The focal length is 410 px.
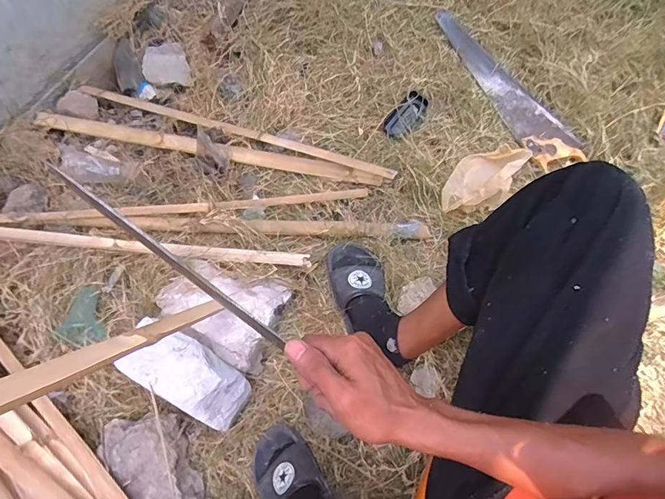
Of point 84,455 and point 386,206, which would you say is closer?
point 84,455

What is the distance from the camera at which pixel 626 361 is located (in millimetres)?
397

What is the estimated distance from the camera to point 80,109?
0.93m

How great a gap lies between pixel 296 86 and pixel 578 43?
64.0cm

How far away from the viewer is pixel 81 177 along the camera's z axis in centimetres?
83.4

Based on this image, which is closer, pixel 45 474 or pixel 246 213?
pixel 45 474

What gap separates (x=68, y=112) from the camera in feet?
3.03

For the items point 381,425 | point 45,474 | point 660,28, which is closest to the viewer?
point 381,425

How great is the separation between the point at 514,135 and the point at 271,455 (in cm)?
79.7

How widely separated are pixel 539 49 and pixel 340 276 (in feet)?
2.26

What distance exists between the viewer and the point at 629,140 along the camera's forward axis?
31.81 inches

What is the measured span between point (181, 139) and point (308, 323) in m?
0.48

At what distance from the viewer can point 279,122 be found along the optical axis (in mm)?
865

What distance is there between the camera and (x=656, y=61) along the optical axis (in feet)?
2.89

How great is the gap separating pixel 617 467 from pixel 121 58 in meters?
1.14

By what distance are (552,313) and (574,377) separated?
0.07 meters

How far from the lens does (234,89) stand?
0.89 meters

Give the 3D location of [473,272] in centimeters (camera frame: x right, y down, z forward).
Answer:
(18.8, 3.1, 53.4)

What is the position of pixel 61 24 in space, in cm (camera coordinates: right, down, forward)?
(-56.7, -47.2, 87.9)

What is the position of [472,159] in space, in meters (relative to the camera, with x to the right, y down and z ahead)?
(0.289, -0.185, 0.824)

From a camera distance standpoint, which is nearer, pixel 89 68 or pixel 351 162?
pixel 351 162

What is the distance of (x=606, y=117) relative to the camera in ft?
2.69

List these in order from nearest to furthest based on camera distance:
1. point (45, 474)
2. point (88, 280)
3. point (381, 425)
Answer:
point (381, 425) → point (45, 474) → point (88, 280)
